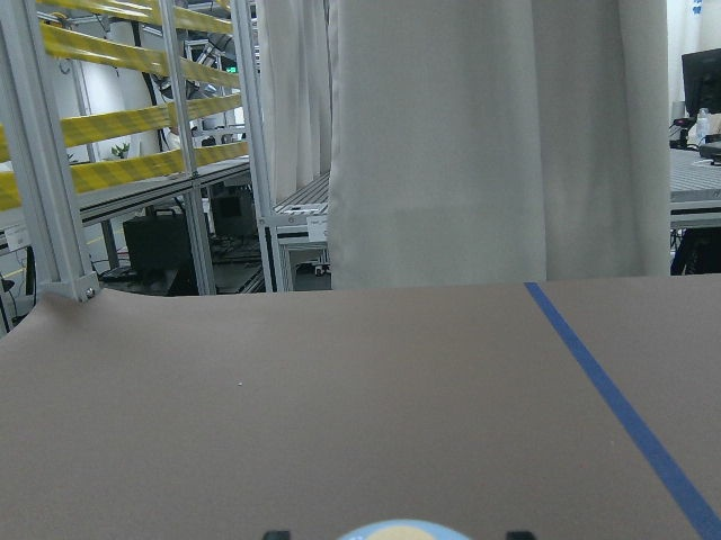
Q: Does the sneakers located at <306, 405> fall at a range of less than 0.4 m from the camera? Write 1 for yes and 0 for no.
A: I don't see any sneakers in this image.
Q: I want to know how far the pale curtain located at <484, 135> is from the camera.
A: Roughly 0.949 m from the viewpoint.
